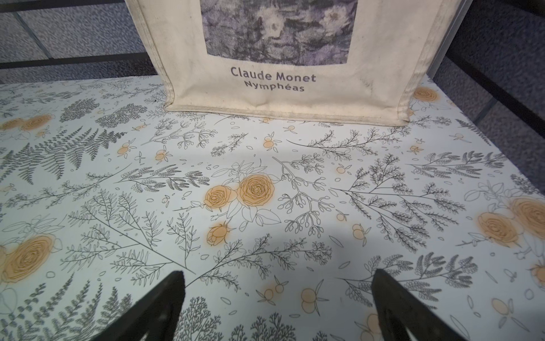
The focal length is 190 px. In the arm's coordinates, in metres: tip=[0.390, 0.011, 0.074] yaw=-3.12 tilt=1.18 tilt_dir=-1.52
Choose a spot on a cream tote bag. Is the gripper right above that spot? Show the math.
Cream tote bag: pixel (295, 88)
Spot straight below the gripper: (281, 304)
Error right in the image ≈ 0.022 m
Error up in the image ≈ 0.226 m
Image right, in the arm's axes = (cos(yaw), sin(yaw)) = (cos(-3.12), sin(-3.12)) = (-1.000, -0.022)
Image up, in the arm's axes = (-sin(yaw), cos(yaw)) = (0.022, -1.000)
Move = error right × image right + error up × image up = 0.022 × (-1.000, -0.022) + 0.226 × (0.022, -1.000) = (-0.017, -0.226) m
Target = tip + move = (0.390, 0.011) + (-0.017, -0.226) = (0.373, -0.215) m
Distance to move = √((-0.017)² + (-0.226)²) = 0.227 m
Lined up (within 0.02 m)? 0.227 ≥ 0.02, so no
